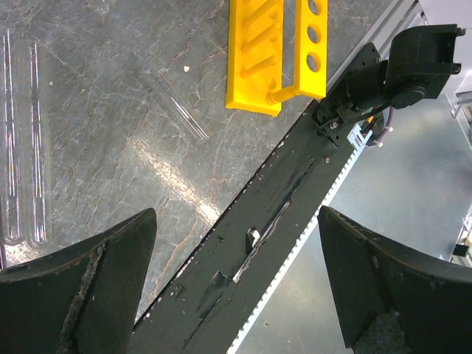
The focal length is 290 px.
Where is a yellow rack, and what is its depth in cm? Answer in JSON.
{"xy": [256, 20], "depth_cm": 34.5}
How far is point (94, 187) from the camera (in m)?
0.280
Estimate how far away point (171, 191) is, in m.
0.320
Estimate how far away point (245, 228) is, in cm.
36.6
